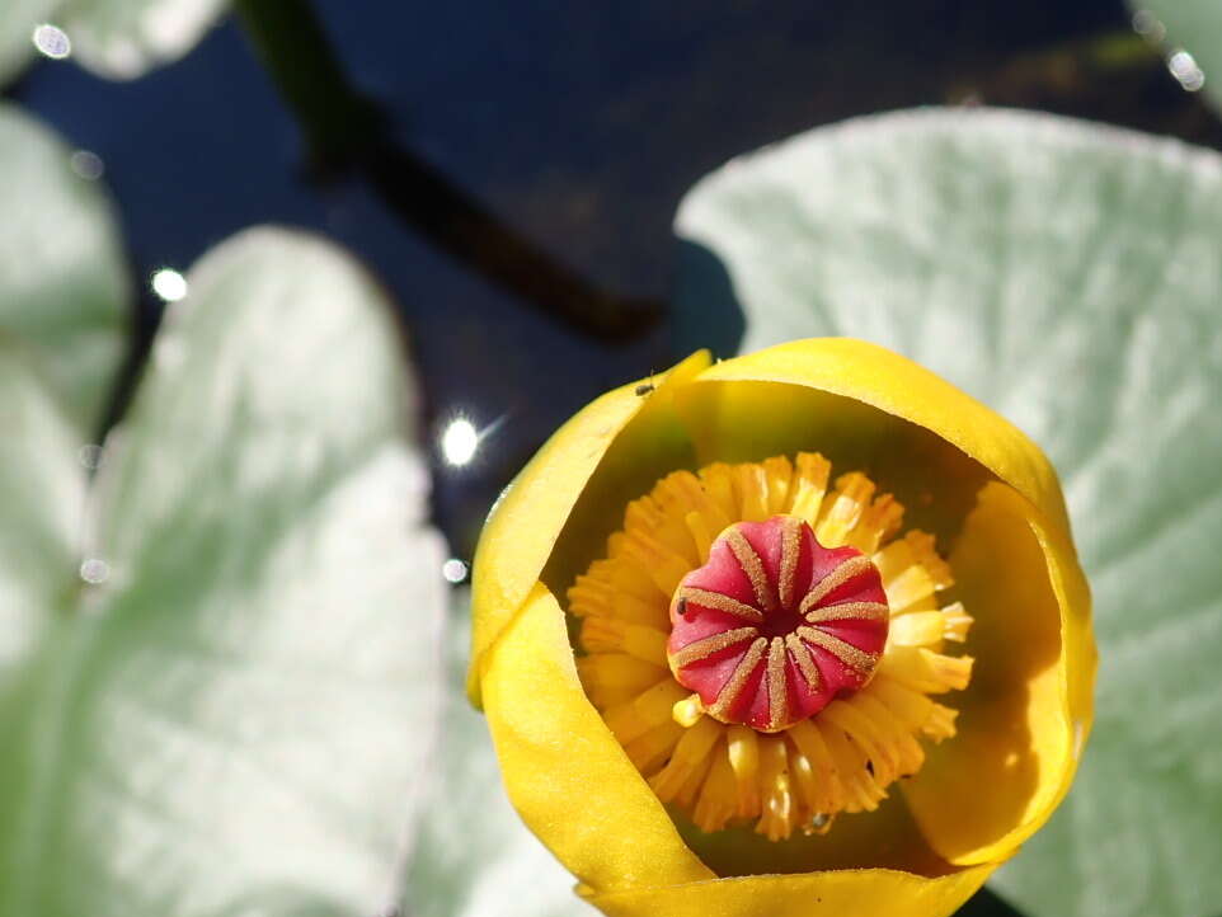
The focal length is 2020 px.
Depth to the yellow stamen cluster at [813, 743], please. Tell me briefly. Roughly 11.1 cm from the viewpoint.
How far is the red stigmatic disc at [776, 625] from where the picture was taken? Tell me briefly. Approximately 10.8 cm.
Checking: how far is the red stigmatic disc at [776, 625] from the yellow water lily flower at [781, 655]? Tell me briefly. Around 0.2 cm, point to point.
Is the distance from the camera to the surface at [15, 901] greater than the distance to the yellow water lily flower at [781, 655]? Yes
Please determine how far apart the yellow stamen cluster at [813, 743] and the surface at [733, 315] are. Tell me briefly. Around 3.7 cm, point to point.
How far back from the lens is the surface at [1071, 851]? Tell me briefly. About 12.1 cm from the camera.
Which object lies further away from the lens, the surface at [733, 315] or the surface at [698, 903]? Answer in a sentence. The surface at [733, 315] is farther.
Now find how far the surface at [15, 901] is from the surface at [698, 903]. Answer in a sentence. It's about 6.2 cm.
